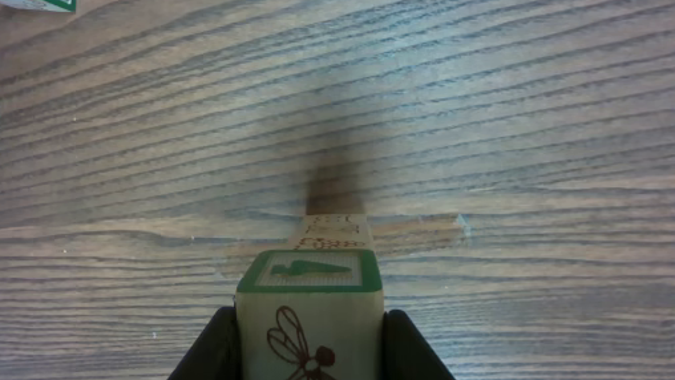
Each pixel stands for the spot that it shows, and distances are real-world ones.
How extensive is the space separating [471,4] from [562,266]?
5.31 inches

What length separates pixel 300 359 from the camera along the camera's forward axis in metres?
0.08

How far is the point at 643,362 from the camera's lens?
221mm

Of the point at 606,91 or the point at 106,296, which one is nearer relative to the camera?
the point at 606,91

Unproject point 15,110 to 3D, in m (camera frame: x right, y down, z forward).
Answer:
(-0.168, -0.041, 0.217)

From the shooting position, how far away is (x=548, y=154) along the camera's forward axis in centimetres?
20.9

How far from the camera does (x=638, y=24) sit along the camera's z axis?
19.9 cm

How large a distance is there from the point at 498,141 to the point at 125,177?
0.618 feet

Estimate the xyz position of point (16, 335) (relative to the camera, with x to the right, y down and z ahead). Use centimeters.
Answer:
(-17.7, 8.0, 23.4)

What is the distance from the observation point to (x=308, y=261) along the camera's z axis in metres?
0.10

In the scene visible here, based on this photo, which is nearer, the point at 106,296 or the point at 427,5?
the point at 427,5

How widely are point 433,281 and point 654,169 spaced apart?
11.8cm

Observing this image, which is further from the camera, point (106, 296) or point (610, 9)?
point (106, 296)

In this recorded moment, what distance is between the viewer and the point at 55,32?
0.21 meters

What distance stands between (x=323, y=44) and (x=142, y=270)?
14.9cm

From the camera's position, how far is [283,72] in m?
0.21

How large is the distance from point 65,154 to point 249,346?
0.644ft

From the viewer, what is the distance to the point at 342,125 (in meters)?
0.21

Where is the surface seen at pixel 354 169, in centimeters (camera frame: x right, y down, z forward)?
(0.8, -1.0, 21.4)

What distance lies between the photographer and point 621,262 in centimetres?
21.4

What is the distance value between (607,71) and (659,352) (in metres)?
0.14
